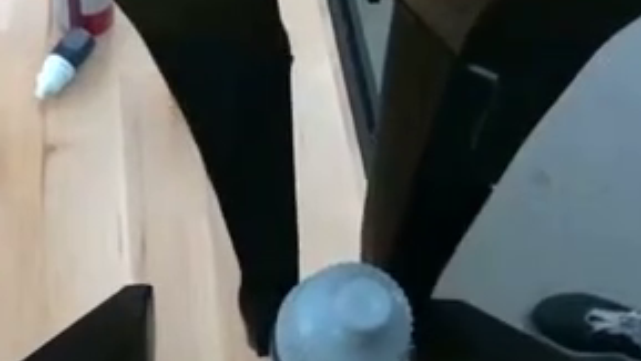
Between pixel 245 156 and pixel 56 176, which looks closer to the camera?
pixel 245 156

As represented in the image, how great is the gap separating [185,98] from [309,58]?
1.254 ft

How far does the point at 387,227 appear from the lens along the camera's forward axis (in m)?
0.104

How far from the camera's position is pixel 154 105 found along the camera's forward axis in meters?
0.419

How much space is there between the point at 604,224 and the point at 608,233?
0.065 ft

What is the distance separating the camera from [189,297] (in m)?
0.374

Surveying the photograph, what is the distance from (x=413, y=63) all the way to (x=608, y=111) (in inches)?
67.66

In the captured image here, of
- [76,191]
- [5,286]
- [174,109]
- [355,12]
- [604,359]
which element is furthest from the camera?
[604,359]

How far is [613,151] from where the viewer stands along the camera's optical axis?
1647 millimetres

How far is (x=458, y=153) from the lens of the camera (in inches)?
3.67

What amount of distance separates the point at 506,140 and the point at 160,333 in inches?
11.84

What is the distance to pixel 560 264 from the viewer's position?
147.7 cm

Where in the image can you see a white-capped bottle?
(342,333)

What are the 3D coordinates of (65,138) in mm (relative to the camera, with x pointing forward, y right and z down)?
(395, -145, -24)

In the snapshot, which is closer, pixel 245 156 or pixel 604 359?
pixel 245 156

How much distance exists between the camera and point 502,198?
151.2cm

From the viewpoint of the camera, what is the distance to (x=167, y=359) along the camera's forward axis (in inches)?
14.04

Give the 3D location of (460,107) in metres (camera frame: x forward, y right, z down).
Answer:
(0.089, 0.016, -0.009)

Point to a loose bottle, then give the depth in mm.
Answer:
[72, 34], 405 mm
